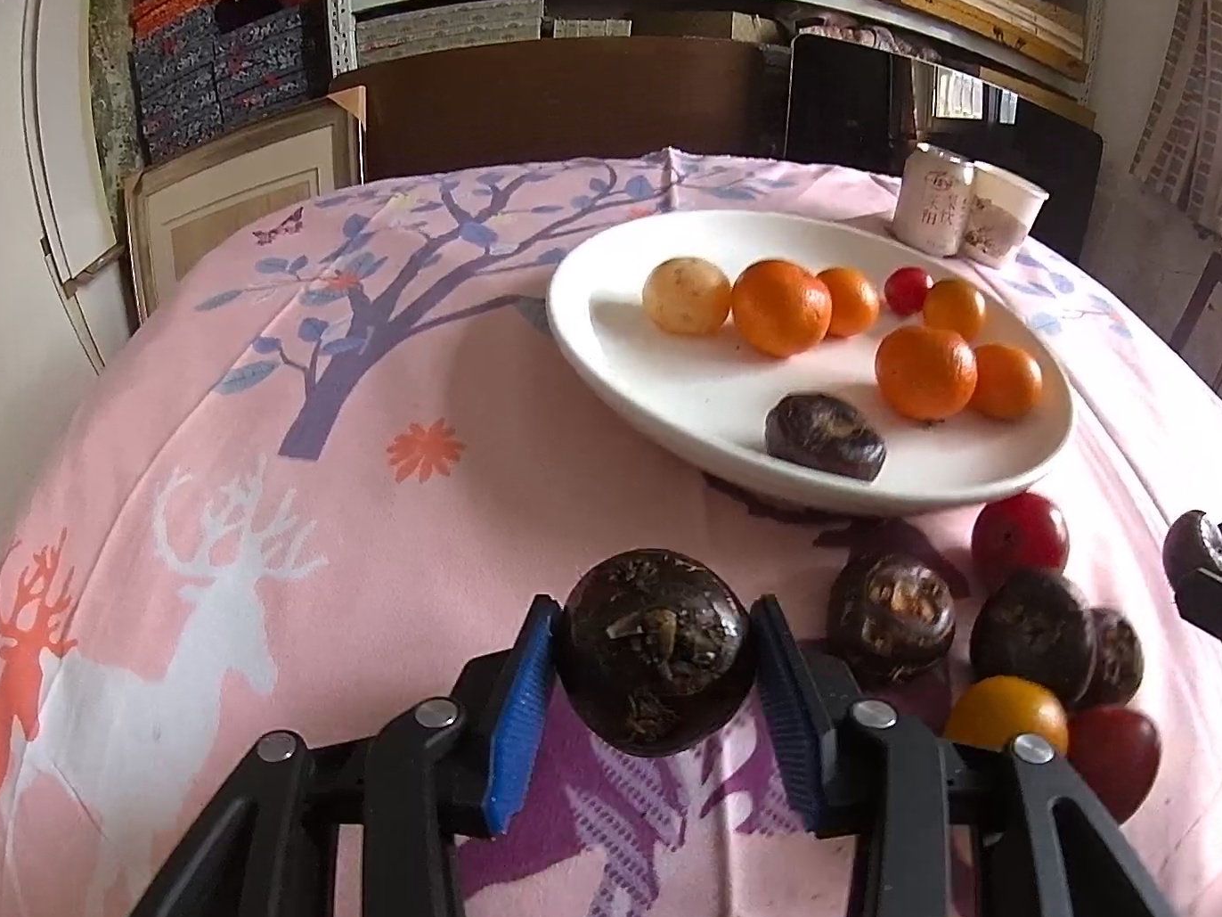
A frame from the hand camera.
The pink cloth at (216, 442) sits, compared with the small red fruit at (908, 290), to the left in the photo.
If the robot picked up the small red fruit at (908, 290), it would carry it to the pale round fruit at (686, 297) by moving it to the left in the frame.
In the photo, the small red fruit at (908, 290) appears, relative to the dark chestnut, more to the right.
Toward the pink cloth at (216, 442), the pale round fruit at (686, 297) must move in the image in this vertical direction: down.
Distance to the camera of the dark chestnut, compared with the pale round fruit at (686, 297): closer.
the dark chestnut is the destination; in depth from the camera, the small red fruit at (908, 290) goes closer
